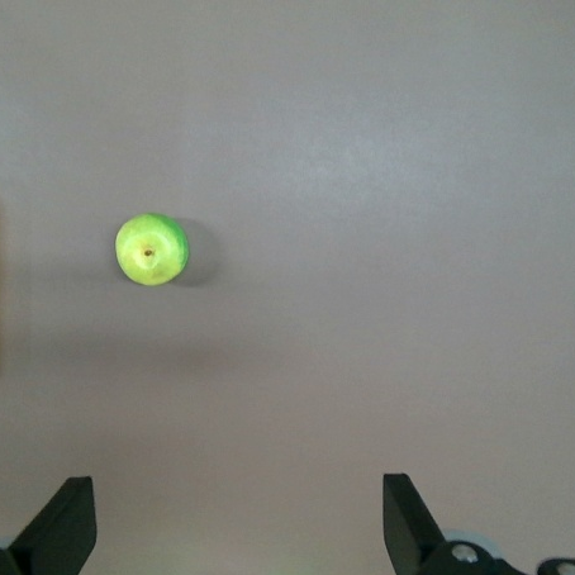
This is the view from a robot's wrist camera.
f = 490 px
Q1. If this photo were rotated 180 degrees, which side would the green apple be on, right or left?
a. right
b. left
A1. a

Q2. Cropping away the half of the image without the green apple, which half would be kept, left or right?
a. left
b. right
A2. a

